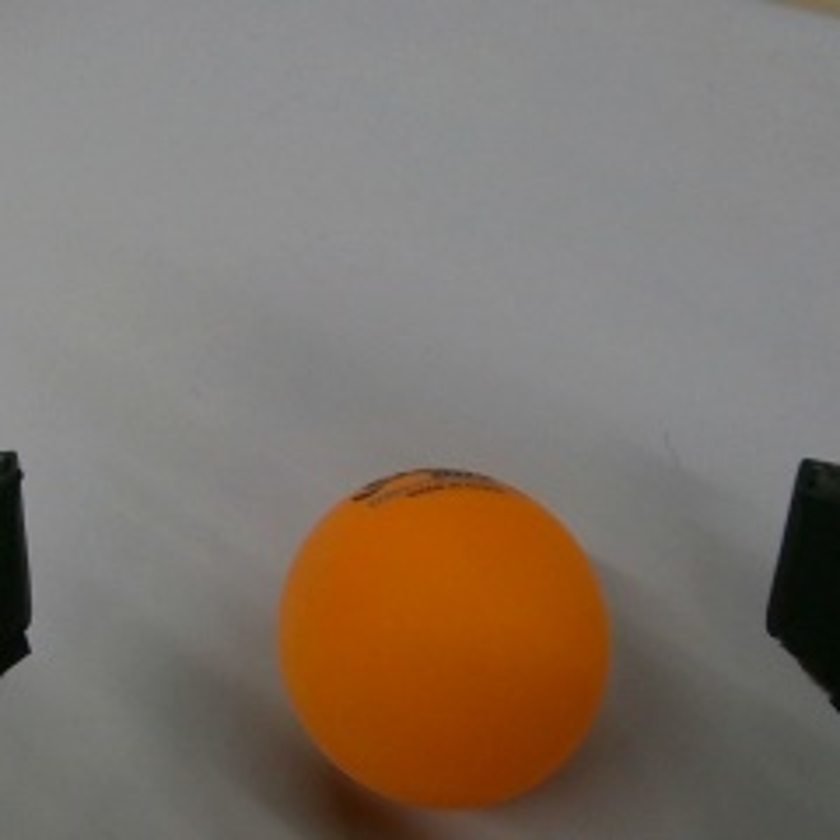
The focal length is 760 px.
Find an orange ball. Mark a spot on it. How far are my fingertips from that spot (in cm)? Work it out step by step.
Where the fingertips would meet: at (381, 464), depth ≈ 11.2 cm
Orange ball: at (442, 607), depth ≈ 8.3 cm
Ahead = object depth − fingertip depth = 8.3 − 11.2 = -2.9 cm
Right of the fingertips ≈ 0.4 cm
Down from the fingertips ≈ 1.4 cm
Total distance = √(ahead² + right² + down²) = √((-2.9)² + 0.4² + 1.4²) = 3.2 cm
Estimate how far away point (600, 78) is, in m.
0.190
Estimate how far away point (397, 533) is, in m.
0.087
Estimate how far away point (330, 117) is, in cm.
18.8
